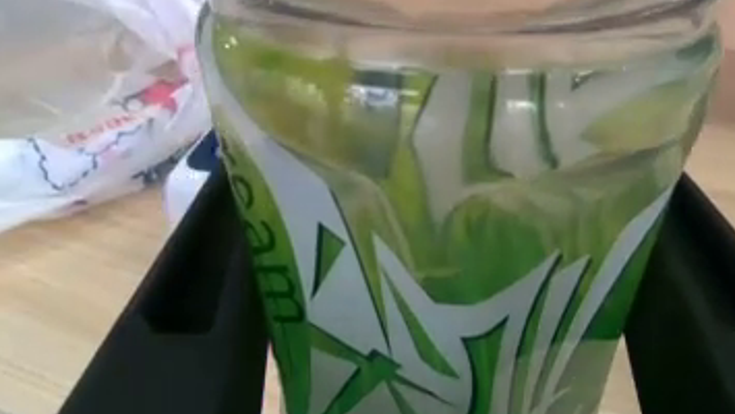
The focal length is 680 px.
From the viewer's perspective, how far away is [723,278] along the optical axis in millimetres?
89

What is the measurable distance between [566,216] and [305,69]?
34 mm

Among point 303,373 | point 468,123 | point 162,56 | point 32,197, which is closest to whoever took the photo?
point 468,123

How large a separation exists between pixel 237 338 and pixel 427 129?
0.035 metres

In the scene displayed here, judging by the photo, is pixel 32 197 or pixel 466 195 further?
pixel 32 197

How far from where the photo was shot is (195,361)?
0.079m

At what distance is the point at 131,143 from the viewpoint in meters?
0.435

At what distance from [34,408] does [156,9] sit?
371 mm

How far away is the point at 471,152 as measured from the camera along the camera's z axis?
0.071 meters

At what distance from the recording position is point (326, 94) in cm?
7.1

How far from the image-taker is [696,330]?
8.1 centimetres

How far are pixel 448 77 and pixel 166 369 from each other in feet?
0.147

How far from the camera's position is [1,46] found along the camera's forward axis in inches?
22.80

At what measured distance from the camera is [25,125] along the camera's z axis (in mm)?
551

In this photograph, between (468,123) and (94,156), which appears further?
(94,156)

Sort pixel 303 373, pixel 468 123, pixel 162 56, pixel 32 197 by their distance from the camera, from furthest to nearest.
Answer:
pixel 162 56, pixel 32 197, pixel 303 373, pixel 468 123

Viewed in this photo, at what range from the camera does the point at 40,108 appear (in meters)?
0.570

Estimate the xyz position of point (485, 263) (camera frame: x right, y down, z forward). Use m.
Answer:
(0.014, 0.006, 0.078)

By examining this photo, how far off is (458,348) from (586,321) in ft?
0.059

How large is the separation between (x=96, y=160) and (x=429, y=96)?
15.73 inches

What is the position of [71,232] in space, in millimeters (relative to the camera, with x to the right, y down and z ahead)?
(-182, 15, 425)

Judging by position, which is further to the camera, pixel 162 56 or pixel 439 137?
pixel 162 56

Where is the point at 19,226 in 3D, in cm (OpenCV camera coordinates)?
(-21.9, 1.2, 43.6)
